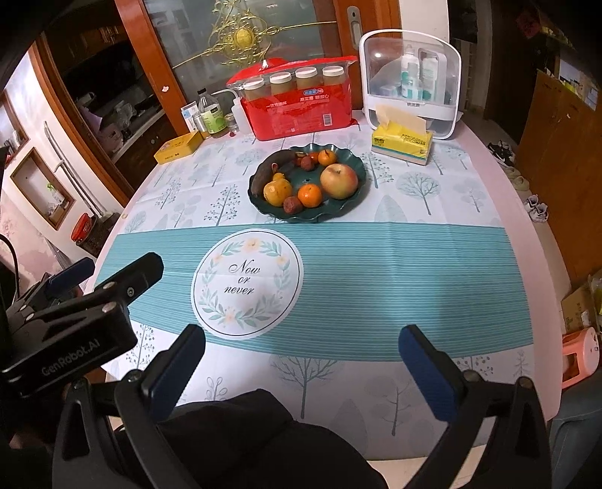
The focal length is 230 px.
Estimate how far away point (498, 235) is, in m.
0.316
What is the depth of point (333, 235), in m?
0.386
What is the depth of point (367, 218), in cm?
39.0
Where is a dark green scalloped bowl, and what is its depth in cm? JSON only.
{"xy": [331, 206], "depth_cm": 40.8}
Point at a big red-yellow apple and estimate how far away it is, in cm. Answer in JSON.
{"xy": [337, 179], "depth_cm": 37.4}
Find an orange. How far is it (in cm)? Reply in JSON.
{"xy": [310, 194], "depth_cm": 39.7}
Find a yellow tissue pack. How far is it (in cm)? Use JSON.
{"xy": [400, 136], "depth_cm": 42.6}
